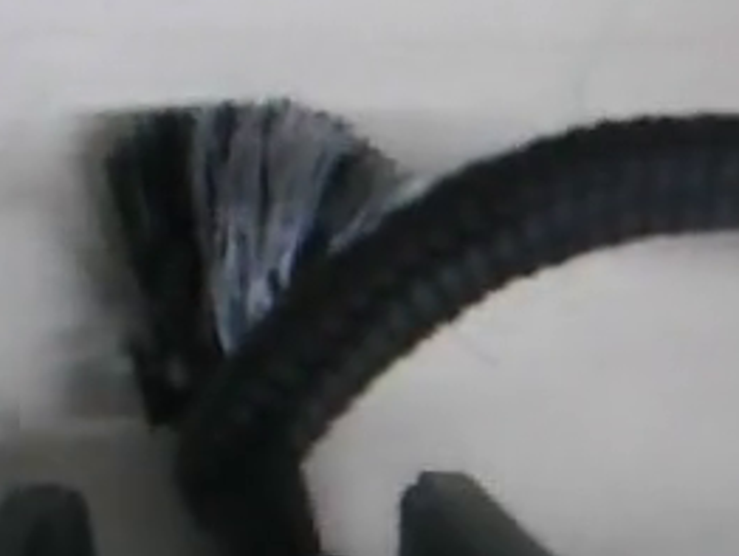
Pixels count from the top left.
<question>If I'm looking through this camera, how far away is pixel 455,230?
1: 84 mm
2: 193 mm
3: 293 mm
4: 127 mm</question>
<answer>4</answer>
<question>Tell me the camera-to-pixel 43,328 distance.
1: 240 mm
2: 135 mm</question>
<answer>2</answer>
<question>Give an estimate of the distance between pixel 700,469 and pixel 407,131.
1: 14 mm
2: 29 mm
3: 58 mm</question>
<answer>3</answer>
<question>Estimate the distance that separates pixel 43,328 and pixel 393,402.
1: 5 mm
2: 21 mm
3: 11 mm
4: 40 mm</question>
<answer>4</answer>
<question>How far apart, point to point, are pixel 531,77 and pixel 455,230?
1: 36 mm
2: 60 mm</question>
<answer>1</answer>
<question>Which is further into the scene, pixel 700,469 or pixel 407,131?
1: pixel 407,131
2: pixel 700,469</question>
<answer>2</answer>
